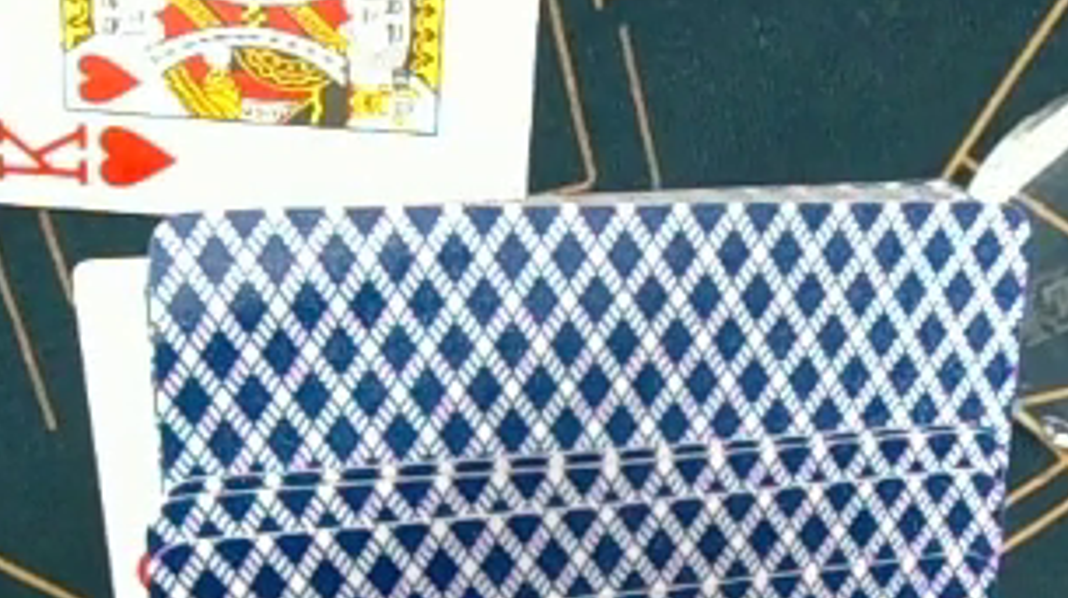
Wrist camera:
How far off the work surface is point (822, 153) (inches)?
0.0 in
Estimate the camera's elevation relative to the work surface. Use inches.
9.9 in
